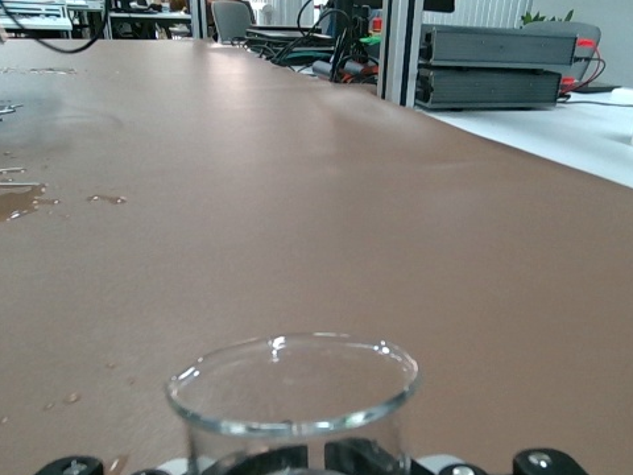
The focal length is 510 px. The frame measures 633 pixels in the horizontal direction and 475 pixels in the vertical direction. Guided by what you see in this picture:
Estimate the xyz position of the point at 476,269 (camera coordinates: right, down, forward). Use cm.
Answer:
(9.4, 1.9, 29.4)

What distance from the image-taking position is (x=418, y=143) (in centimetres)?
53.9

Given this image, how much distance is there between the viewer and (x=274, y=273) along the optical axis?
286 millimetres

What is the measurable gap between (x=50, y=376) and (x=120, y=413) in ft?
0.13

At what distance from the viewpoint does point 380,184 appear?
428mm

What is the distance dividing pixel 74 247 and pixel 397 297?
192 mm

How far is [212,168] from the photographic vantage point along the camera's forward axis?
456 millimetres

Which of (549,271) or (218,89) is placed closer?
(549,271)

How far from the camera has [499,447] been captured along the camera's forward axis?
0.17 m

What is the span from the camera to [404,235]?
0.34 meters

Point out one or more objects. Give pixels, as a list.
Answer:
- clear glass (293, 411)

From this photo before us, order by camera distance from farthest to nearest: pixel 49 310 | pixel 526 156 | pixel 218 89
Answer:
pixel 218 89 > pixel 526 156 > pixel 49 310

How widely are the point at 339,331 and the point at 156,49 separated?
1.30m

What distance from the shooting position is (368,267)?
0.969ft

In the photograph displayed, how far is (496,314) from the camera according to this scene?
250 mm

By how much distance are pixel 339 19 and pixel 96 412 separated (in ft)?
3.63

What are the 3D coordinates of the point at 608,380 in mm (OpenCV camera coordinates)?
(124, 61, 206)

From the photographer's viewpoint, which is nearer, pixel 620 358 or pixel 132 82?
pixel 620 358
